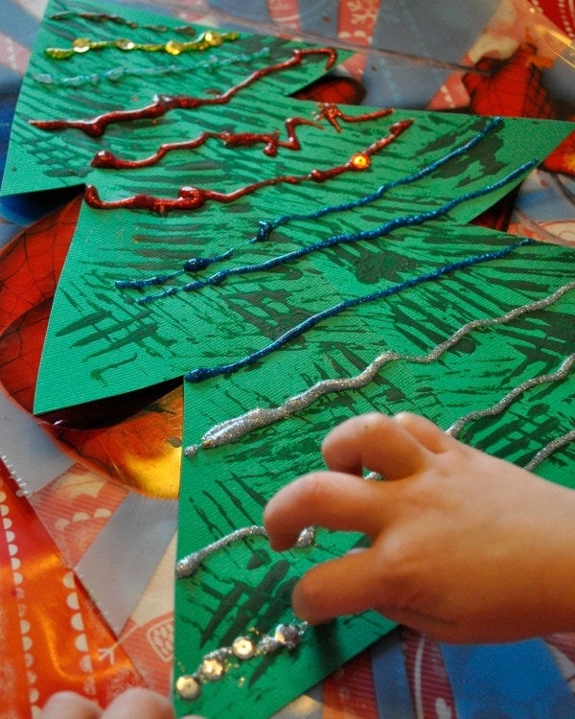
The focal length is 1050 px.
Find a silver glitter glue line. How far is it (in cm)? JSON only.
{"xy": [234, 536], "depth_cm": 26.9}
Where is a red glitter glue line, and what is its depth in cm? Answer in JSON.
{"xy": [211, 195], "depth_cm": 33.1}
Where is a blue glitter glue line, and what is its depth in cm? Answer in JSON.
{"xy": [340, 238], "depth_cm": 32.5}
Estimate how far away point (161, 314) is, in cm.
30.3
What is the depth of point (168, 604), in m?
0.26
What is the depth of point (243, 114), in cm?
35.6
